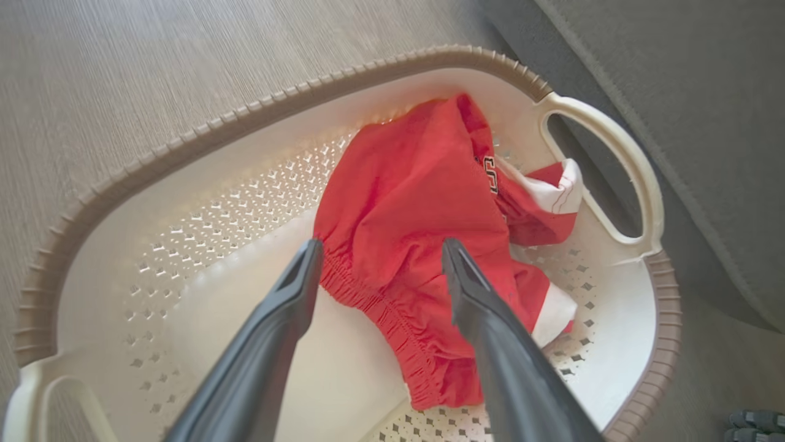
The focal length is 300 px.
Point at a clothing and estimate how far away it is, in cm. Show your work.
Pixel: (421, 189)
Edges: (361, 310), (558, 163)
Size in pixels = sqrt((558 - 361)**2 + (310 - 163)**2) = 246 px
True size ~ 16.6 cm
Depth = focal length * true size / size in pixels = 300 * 16.6 / 246 = 20.2 cm
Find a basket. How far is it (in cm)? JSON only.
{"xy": [189, 212], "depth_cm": 16.3}
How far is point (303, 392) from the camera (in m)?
0.22
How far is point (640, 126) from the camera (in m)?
0.26
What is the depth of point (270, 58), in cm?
33.1
